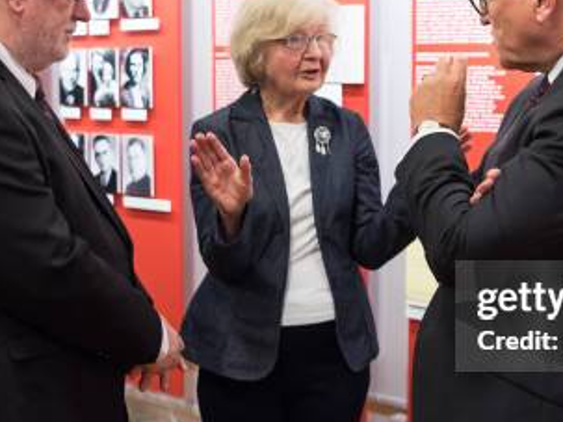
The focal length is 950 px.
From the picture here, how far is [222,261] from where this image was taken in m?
2.43

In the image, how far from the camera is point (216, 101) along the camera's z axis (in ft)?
14.0

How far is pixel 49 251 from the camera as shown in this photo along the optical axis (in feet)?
5.60

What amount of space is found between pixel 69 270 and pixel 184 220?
2783 mm

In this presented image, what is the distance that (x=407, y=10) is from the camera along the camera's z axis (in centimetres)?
354

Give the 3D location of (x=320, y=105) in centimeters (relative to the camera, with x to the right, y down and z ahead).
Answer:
(11, -30, 268)

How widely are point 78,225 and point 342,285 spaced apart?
2.89 ft

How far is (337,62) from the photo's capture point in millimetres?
3716

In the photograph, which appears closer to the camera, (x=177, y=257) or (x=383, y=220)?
(x=383, y=220)

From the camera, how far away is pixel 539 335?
1572 mm

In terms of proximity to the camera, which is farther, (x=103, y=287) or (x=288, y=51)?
(x=288, y=51)

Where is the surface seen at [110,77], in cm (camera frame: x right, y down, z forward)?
(-83, -65, 469)

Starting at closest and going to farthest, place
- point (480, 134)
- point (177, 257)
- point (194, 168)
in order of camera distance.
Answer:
point (194, 168) < point (480, 134) < point (177, 257)

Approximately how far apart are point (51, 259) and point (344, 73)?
2.17 metres

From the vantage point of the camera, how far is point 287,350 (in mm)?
2482

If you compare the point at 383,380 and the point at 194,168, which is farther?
the point at 383,380

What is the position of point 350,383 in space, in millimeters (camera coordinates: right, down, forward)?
(184, 461, 2543)

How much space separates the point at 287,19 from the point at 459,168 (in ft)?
3.47

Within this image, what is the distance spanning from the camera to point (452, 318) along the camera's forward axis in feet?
5.52

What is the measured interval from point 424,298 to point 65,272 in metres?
2.06

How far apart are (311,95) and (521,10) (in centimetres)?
114

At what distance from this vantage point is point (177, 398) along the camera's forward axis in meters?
4.64

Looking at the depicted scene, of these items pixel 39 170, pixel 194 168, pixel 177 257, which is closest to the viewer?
pixel 39 170
